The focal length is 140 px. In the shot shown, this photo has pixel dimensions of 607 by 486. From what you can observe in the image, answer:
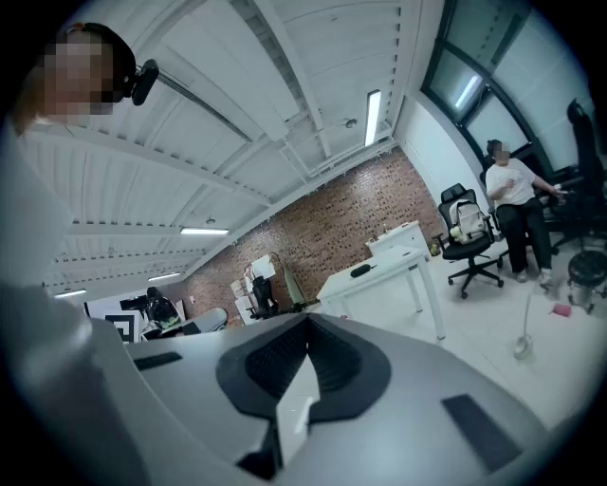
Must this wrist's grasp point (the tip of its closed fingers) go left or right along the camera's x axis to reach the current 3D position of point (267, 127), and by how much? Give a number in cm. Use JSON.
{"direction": "left", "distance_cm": 43.7}

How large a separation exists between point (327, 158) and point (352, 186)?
0.810m

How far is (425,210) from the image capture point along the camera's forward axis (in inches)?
97.67

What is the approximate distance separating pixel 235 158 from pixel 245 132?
0.675 meters

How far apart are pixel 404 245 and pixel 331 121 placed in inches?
97.18

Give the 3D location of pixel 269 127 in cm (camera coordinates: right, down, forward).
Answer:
(-42.4, -135.1, 137.3)

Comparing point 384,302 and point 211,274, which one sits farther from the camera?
point 211,274

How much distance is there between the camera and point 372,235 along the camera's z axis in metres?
2.851

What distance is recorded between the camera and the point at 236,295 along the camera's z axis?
3.629m

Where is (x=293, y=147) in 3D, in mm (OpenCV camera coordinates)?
(-197, -1483, 1962)

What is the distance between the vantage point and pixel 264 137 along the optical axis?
1.756m

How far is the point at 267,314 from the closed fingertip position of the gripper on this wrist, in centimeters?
288.5

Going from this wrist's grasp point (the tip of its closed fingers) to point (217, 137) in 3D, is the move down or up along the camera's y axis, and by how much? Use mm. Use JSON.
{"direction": "up", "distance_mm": 1416}

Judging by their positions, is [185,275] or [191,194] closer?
[191,194]

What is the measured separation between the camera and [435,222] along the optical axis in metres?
2.413

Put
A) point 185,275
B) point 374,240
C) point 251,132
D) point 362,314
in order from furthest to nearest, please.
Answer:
point 185,275
point 374,240
point 362,314
point 251,132

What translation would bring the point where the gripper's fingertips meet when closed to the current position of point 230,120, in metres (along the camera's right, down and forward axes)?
(-0.763, -1.320, 0.988)

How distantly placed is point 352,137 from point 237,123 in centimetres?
234.8

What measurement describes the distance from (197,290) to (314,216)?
204.10 inches

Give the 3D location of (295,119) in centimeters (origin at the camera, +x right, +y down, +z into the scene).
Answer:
(-15.7, -179.9, 168.1)

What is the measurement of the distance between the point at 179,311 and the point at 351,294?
7.800 m

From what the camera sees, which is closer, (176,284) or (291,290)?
(291,290)

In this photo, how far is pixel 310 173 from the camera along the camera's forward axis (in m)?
2.762

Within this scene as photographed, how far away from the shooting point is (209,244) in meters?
4.264

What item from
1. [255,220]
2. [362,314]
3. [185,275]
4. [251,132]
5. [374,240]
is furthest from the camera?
[185,275]

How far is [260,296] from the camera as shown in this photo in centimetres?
259.6

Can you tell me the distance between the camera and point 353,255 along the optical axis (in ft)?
9.765
